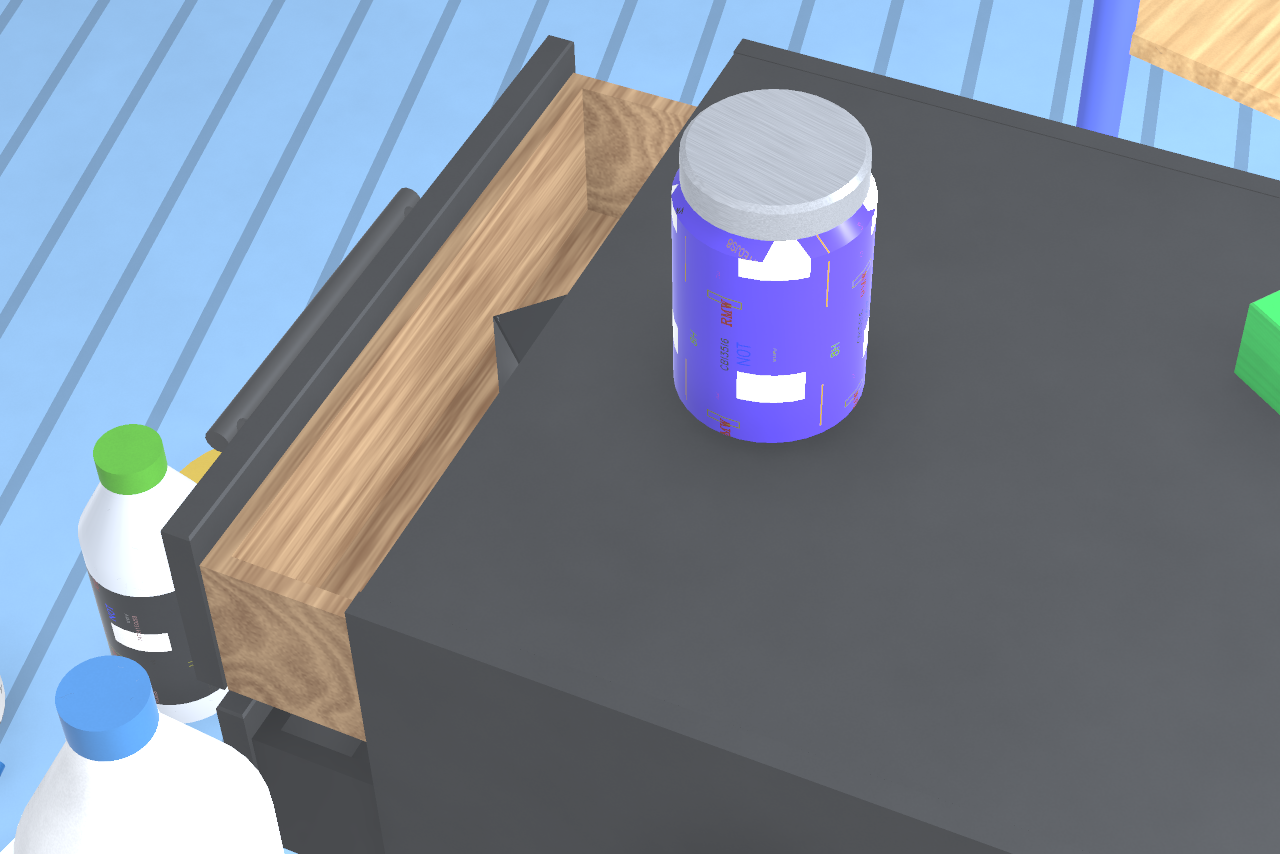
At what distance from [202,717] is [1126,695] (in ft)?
1.718

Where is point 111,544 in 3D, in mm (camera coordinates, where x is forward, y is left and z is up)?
(1057, 231, -51)

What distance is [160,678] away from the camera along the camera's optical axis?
111.3 centimetres

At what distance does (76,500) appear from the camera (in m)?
1.237

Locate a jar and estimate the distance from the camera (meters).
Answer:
(772, 265), 0.771 meters

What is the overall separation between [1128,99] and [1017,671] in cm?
74.8

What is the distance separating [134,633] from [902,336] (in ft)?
1.340

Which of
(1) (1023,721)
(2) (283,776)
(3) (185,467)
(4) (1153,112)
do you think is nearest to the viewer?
(1) (1023,721)

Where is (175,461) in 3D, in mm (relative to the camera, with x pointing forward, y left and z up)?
(1254, 241, -18)

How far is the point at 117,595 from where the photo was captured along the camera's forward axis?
1073 mm

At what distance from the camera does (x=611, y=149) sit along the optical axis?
1037 millimetres

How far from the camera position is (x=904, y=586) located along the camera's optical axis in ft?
2.603

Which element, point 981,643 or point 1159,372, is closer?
point 981,643

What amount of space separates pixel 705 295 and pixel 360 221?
62.0 cm

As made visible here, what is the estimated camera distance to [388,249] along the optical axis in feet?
3.046

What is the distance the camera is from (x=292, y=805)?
36.74 inches

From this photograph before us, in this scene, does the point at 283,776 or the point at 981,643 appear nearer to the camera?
the point at 981,643

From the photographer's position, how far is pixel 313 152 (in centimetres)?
142.4
